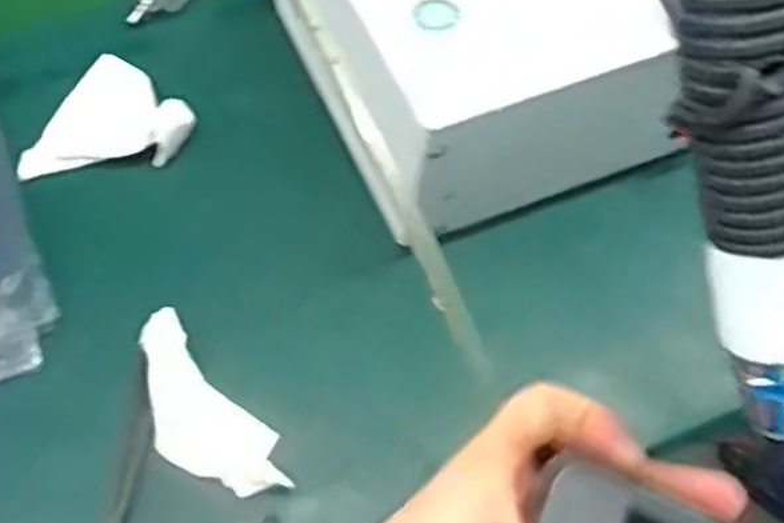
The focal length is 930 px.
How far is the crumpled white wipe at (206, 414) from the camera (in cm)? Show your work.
Edge pixels: (150, 316), (293, 488)
Real size ~ 9.7 cm
Size in pixels = sqrt((293 - 150)**2 + (488 - 316)**2) = 224 px
Distance = focal length * real size / size in pixels = 930 * 9.7 / 224 = 40.3 cm
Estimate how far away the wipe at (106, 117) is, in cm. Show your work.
Edge pixels: (118, 56), (22, 181)
Real size ~ 8.1 cm
Size in pixels = sqrt((118 - 22)**2 + (181 - 56)**2) = 158 px
Distance = focal length * real size / size in pixels = 930 * 8.1 / 158 = 47.7 cm
